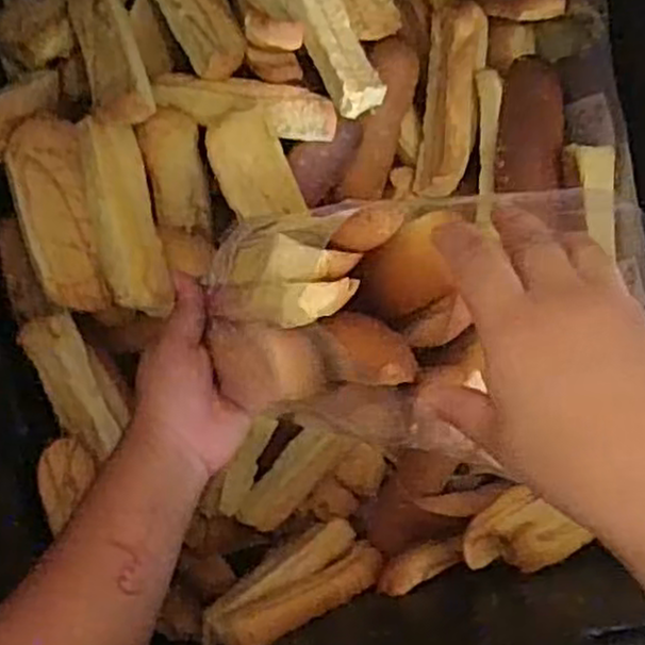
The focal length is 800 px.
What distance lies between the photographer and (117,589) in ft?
1.203

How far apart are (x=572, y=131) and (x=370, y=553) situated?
1.098ft

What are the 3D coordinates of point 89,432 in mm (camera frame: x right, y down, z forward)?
(-148, 71, 517)

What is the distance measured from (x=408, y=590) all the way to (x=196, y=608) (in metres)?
0.143

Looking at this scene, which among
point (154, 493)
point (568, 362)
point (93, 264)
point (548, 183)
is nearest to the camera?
point (568, 362)

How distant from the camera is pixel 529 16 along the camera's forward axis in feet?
1.820

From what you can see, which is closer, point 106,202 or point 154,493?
point 154,493

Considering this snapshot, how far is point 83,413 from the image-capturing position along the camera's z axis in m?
0.515

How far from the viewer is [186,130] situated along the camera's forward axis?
0.561m

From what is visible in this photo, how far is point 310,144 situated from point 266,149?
1.54 inches

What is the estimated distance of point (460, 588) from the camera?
0.529 meters

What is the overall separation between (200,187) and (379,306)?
0.781 feet

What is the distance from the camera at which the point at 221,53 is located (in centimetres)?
53.6

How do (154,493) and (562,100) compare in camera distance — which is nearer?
(154,493)

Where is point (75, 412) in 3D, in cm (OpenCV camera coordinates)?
(-15.6, 5.7, 51.4)

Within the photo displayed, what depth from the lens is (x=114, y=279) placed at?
50.2 cm

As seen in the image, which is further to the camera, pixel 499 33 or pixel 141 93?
pixel 499 33

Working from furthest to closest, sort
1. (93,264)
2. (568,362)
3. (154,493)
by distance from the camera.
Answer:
(93,264) > (154,493) > (568,362)

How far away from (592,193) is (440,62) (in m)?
0.153

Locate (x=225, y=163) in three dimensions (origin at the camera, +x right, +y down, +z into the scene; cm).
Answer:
(-6.4, -10.5, 53.6)

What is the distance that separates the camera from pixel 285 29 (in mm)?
540

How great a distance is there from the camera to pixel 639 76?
495 millimetres

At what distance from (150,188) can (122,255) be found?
0.228ft
